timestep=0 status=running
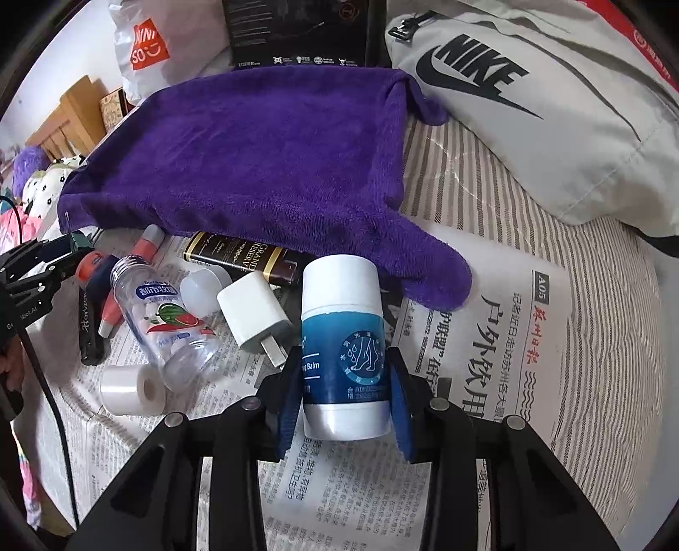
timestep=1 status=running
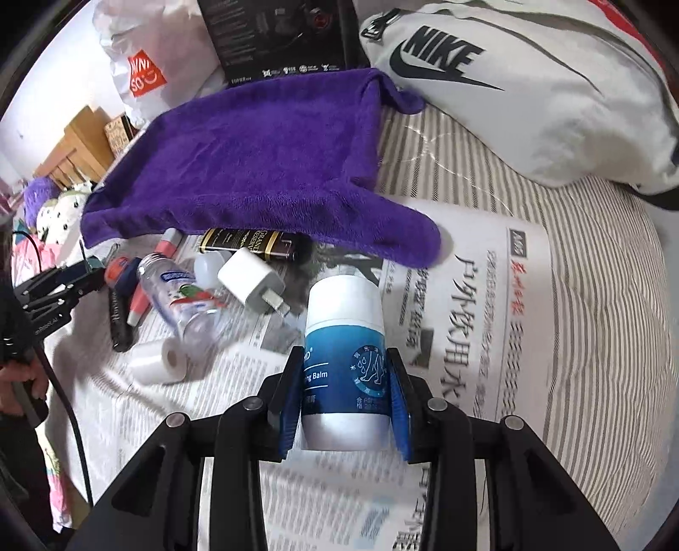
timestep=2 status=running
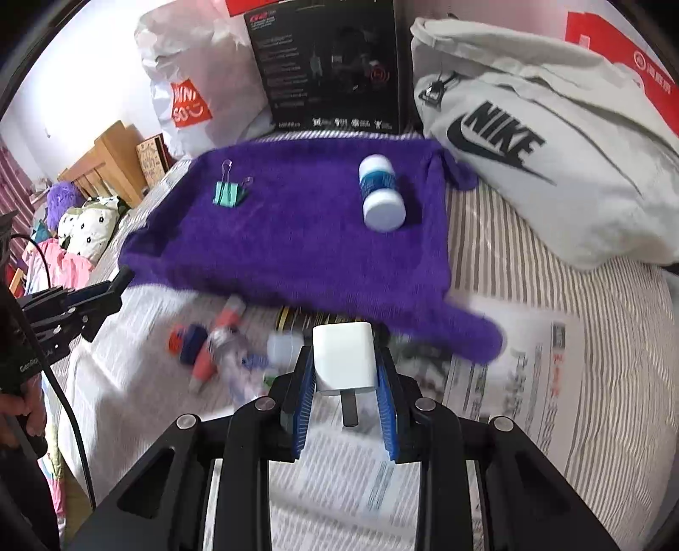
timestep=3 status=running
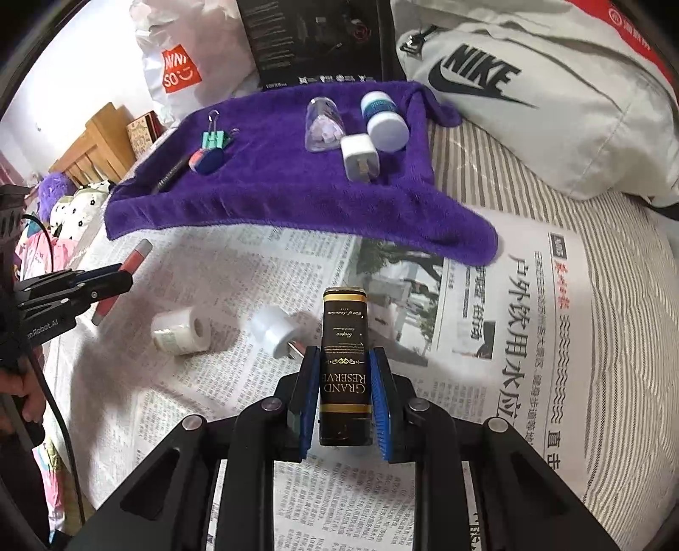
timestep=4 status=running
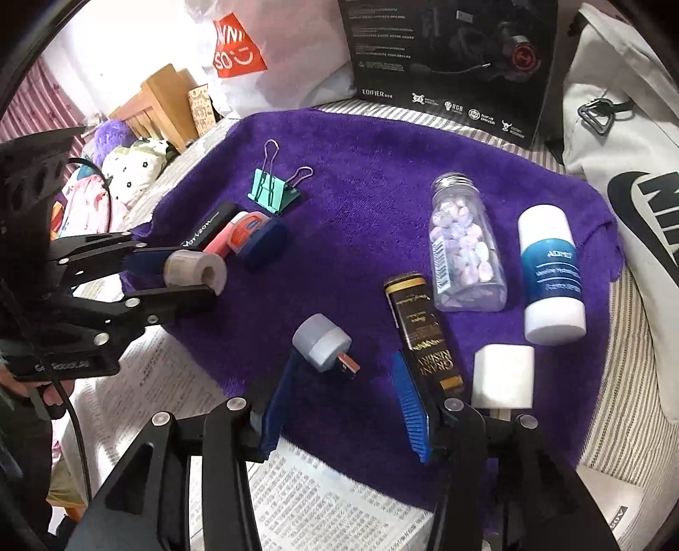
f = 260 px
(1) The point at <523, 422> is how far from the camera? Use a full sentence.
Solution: Relative to the camera, the point at <523, 422> sits at a depth of 6.3 centimetres.
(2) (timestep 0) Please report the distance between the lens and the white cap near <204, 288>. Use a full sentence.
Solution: The white cap near <204, 288> appears at a camera distance of 11.4 centimetres.
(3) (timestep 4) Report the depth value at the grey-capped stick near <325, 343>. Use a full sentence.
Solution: From where the picture was taken, the grey-capped stick near <325, 343> is about 11.7 centimetres away.
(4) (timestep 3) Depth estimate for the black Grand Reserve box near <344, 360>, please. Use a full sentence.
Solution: Looking through the camera, the black Grand Reserve box near <344, 360> is about 11.5 centimetres away.
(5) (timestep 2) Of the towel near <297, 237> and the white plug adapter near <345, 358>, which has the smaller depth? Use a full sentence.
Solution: Depth-wise, of the towel near <297, 237> and the white plug adapter near <345, 358>, the nearer is the white plug adapter.
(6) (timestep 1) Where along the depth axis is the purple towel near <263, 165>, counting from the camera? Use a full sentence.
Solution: Seen from the camera, the purple towel near <263, 165> lies at a depth of 20.4 centimetres.
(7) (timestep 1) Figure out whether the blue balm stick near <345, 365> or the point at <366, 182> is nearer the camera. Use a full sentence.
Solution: When the point at <366, 182> and the blue balm stick near <345, 365> are compared by distance to the camera, the closer is the blue balm stick near <345, 365>.
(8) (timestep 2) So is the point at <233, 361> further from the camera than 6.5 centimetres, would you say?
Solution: Yes
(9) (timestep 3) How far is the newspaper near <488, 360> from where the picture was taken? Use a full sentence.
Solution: The camera sees the newspaper near <488, 360> at a depth of 12.5 centimetres.
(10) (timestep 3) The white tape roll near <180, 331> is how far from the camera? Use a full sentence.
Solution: The picture puts the white tape roll near <180, 331> at a depth of 12.9 centimetres.
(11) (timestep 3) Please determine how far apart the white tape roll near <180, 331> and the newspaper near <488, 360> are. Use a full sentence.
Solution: The 3D distance between the white tape roll near <180, 331> and the newspaper near <488, 360> comes to 17.6 centimetres.
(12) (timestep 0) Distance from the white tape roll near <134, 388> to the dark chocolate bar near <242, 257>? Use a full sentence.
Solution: A string stretched from the dark chocolate bar near <242, 257> to the white tape roll near <134, 388> would measure 9.3 centimetres.
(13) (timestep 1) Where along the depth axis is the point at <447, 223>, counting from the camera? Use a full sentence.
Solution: From the lens, the point at <447, 223> is about 16.1 centimetres away.
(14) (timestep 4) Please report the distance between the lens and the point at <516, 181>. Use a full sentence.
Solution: The camera sees the point at <516, 181> at a depth of 14.2 centimetres.
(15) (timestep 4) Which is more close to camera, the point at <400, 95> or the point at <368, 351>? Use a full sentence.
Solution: Between the point at <368, 351> and the point at <400, 95>, the nearer to the camera turns out to be the point at <368, 351>.
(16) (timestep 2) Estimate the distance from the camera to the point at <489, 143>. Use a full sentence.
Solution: Looking through the camera, the point at <489, 143> is about 20.6 centimetres away.
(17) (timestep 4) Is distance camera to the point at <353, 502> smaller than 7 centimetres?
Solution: No
